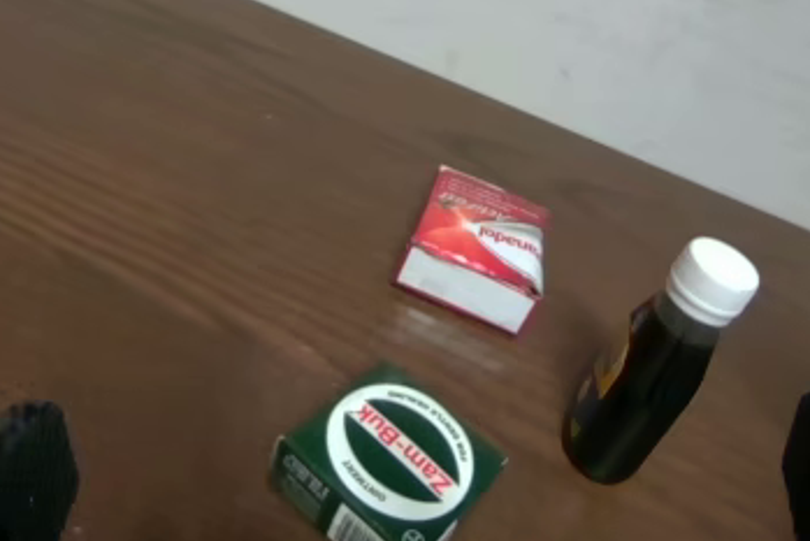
Estimate the real-world distance between the dark bottle at pixel (634,391) and the green Zam-Buk box at pixel (384,467).
Answer:
10.7cm
Not the length, the width: how wide is the white cap at pixel (713,272)?
Answer:
2.9cm
Does the dark bottle at pixel (634,391) fit in 7cm of space side to side? (yes/no)
Answer:
yes
From where this photo was taken, how far away is the red box at pixel (476,251)?
Answer:
37.2cm
How wide does the red box at pixel (476,251) measure?
Answer:
6.5cm
Looking at this photo, is the green Zam-Buk box at pixel (384,467) or the dark bottle at pixel (634,391) farther from where the picture was taken?
Answer:
the dark bottle
Straight-line distance, the red box at pixel (476,251) to the white cap at pixel (713,272)?
Answer:
12.4cm
